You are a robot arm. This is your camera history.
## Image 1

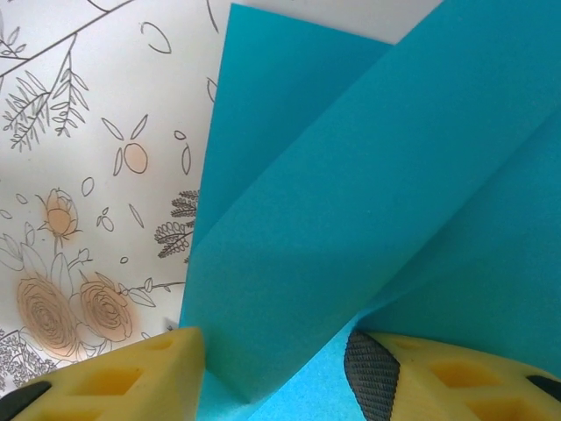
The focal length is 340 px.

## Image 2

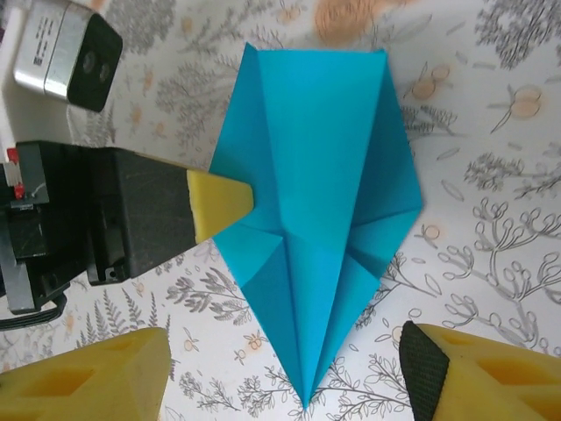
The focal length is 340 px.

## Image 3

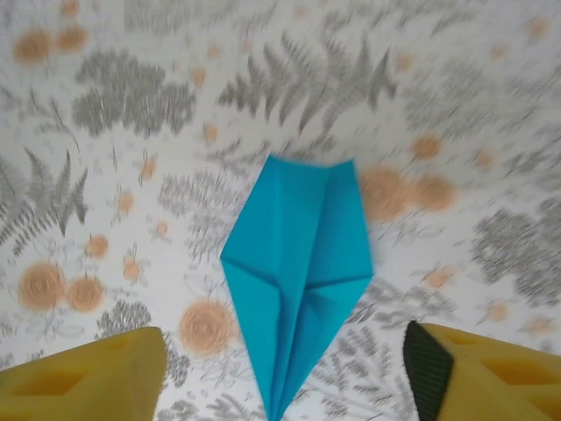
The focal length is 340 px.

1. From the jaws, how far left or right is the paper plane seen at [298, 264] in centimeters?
Right 1.1 cm
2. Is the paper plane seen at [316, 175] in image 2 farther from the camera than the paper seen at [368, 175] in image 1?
Yes
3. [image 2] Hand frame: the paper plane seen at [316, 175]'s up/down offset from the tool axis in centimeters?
Up 1.6 cm
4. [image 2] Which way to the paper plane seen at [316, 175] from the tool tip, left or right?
Right
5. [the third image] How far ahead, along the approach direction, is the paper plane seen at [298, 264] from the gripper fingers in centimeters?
~13.8 cm
